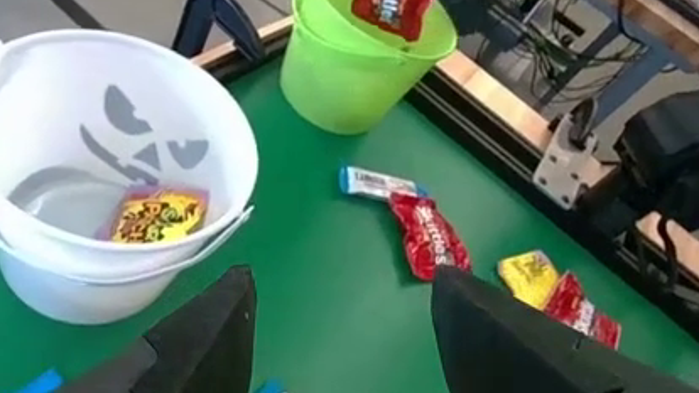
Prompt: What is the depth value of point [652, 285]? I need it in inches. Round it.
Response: About 23 inches from the camera.

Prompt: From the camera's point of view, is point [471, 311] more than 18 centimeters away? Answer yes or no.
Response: no

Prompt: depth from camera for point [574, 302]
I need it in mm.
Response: Depth: 508 millimeters.

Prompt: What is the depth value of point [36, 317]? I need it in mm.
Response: Its depth is about 302 millimeters.

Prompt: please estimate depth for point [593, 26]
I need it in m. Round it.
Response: The depth is 3.03 meters.

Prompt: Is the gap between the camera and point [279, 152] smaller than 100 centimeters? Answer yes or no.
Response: yes

